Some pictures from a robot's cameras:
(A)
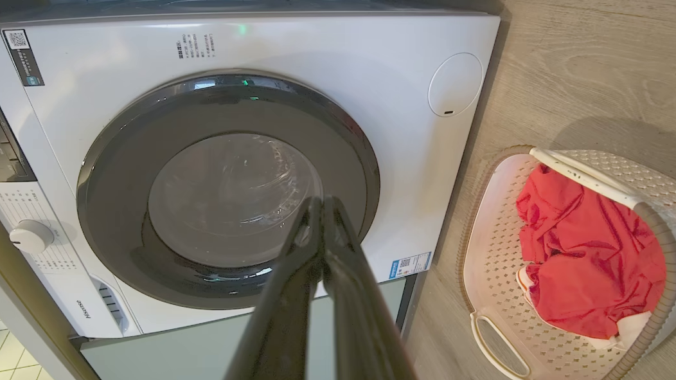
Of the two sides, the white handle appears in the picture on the right.
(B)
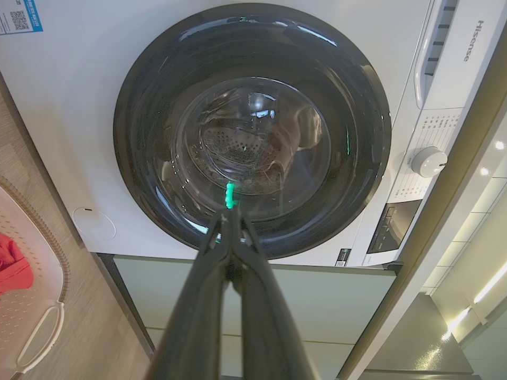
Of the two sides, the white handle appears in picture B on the left.
